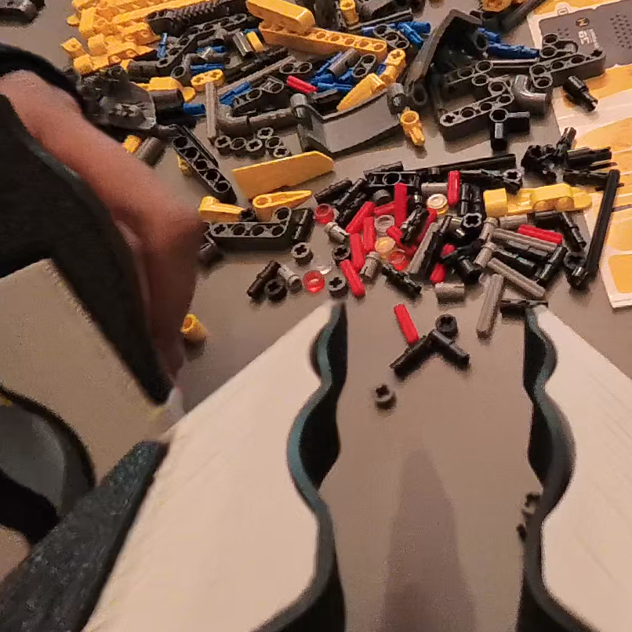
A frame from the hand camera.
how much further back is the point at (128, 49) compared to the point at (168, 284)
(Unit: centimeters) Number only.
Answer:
17.2
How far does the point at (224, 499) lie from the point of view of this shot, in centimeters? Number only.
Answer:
8.6
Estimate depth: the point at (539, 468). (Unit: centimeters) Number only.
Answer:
12.4
